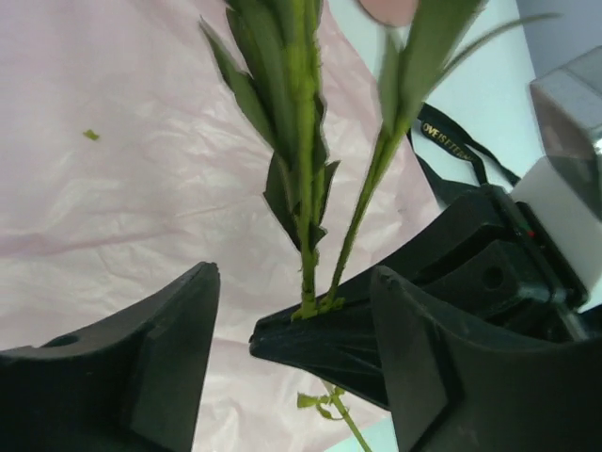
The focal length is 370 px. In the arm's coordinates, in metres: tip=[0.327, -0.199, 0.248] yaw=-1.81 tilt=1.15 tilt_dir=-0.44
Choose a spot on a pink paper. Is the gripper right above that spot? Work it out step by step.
Pink paper: at (107, 217)
Spot straight below the gripper: (195, 297)
Offset right in the image ≈ -0.083 m
Offset up in the image ≈ 0.069 m
Image right, in the arm's axes = (cos(yaw), sin(yaw)) = (cos(-1.81), sin(-1.81)) = (-0.237, -0.972)
Image up, in the arm's axes = (-sin(yaw), cos(yaw)) = (0.972, -0.237)
Move = offset right * image right + offset up * image up = -0.083 * (-0.237, -0.972) + 0.069 * (0.972, -0.237) = (0.087, 0.064) m
Goal = tip + move = (0.327, -0.199) + (0.087, 0.064) = (0.414, -0.135) m
Length of the move = sqrt(0.087^2 + 0.064^2) = 0.108 m
Lined up (within 0.02 m)? 0.108 >= 0.02, so no
